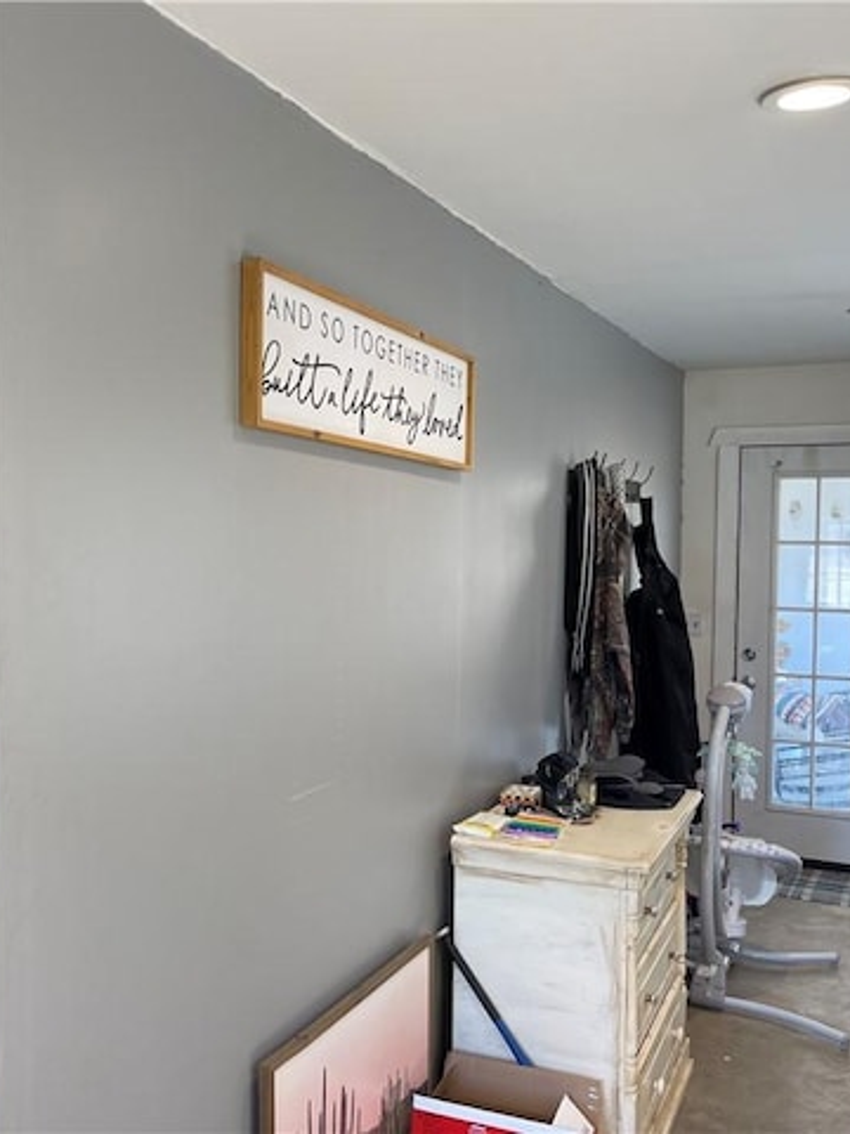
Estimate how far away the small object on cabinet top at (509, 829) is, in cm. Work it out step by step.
Opposite edges: (456, 824), (562, 835)
Real span ≈ 25.8 cm
Span in the image = sqrt((562 - 456)^2 + (835 - 824)^2) = 107 px
Focal length ≈ 1110 px
Distance from the camera = focal length * real span / span in the image = 1110 * 25.8 / 107 = 267.6 cm
